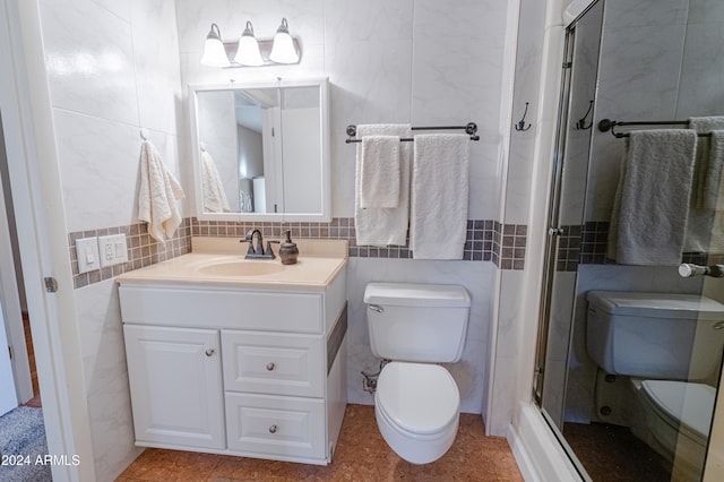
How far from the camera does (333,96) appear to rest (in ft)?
5.26

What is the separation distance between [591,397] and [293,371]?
4.43 ft

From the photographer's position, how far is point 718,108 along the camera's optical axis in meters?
1.05

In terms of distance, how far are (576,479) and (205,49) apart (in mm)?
2411

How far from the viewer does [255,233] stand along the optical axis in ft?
5.58

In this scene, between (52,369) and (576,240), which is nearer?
(52,369)

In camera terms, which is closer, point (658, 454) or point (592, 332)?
point (658, 454)

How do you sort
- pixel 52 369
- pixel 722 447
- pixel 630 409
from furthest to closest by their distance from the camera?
pixel 630 409 → pixel 52 369 → pixel 722 447

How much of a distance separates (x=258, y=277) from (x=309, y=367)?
1.36 ft

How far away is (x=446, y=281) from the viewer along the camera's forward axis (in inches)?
65.4

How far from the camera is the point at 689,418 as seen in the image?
40.6 inches

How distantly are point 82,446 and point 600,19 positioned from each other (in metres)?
2.59

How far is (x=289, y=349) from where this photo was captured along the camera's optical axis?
126 cm

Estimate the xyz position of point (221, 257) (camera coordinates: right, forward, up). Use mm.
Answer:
(-760, 1692, -89)

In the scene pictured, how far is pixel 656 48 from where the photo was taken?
1.28 metres

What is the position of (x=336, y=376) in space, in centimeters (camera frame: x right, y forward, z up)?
(-12, 149, -64)

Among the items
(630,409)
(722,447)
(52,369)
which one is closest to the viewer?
(722,447)

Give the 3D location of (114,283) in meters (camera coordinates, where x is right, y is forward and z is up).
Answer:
(-1.02, 1.29, -0.18)

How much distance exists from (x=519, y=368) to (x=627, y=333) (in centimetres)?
47

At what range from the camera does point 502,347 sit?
1.52 m

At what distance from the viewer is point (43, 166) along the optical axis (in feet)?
3.32

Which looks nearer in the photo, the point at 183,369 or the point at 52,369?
the point at 52,369

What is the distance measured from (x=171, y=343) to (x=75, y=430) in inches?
15.5
